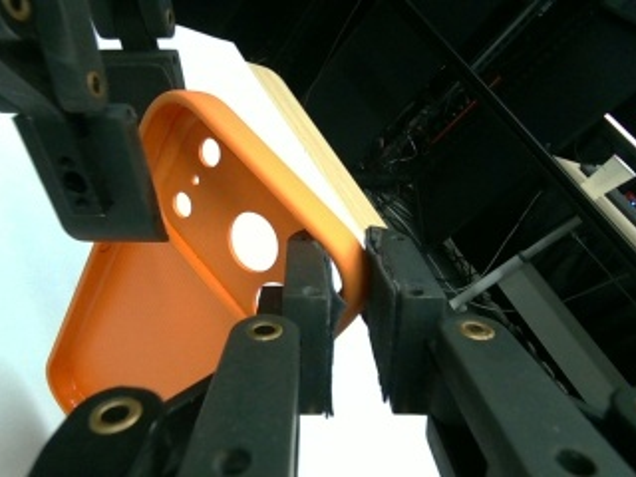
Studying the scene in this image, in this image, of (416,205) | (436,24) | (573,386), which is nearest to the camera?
(436,24)

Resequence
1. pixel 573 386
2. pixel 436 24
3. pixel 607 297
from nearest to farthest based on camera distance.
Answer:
1. pixel 436 24
2. pixel 573 386
3. pixel 607 297

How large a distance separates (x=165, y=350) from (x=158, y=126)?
0.079 meters

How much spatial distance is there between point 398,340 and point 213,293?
6.2 cm

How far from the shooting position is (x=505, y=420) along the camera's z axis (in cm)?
5.0

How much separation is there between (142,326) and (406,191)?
6.796ft

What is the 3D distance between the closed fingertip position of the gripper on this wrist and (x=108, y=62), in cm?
8.7

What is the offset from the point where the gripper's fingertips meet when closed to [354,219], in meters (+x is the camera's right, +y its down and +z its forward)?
(0.037, -0.029, 0.409)

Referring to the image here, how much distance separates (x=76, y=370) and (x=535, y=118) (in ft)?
5.694

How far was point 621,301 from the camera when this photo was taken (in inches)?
64.79

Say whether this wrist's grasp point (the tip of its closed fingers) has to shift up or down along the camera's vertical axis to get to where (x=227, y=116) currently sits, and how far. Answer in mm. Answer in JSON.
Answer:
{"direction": "up", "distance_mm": 32}

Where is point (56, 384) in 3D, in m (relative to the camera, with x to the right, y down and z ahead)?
(-0.108, 0.061, 0.176)

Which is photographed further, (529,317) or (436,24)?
(529,317)

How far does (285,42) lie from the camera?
144.9 centimetres

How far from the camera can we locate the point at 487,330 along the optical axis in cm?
6.9

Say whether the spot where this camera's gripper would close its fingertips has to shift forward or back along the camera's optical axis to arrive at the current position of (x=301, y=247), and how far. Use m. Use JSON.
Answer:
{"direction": "back", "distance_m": 0.024}

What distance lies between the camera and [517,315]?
1740mm

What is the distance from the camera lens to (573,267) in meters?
1.790

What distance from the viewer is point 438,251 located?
210.7 centimetres

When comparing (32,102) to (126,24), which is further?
(126,24)

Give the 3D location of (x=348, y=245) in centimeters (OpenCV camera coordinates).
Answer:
(0.6, 0.1, 9.0)

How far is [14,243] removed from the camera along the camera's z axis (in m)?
0.237

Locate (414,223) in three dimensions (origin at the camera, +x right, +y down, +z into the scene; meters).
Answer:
(0.441, -0.068, 1.994)

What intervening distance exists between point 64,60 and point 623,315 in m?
2.022

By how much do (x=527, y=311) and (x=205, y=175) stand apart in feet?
5.655

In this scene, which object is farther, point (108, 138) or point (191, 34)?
point (191, 34)

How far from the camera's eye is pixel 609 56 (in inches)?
55.77
